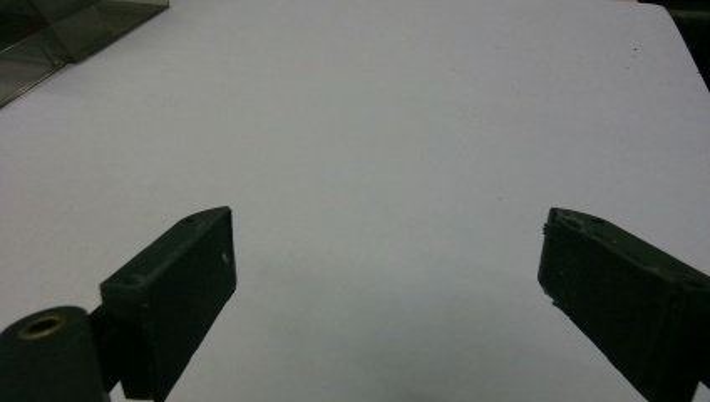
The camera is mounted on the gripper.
Prompt: When you look at this photo, can you tell me which of the two, point <52, 360> or point <369, 101>, is positioned farther away from the camera that took it?
Response: point <369, 101>

Prompt: When you look at this photo, can you tell me which of the two, point <250, 154> or point <87, 243>, is positioned farther away from the camera that took it?
Response: point <250, 154>

Prompt: Calculate the distance from point <250, 154> to point <369, 101>.
Response: 3.5 inches

Prompt: Need depth of point <174, 200> from the camera.
Response: 7.9 inches

Prompt: camera to point <72, 210> distance pls
Response: 7.8 inches

Prompt: distance camera point <501, 180>
Response: 7.7 inches

Prompt: I need the actual distance from point <72, 210> to point <174, 200>, not the on-screen one.
Response: 2.2 inches

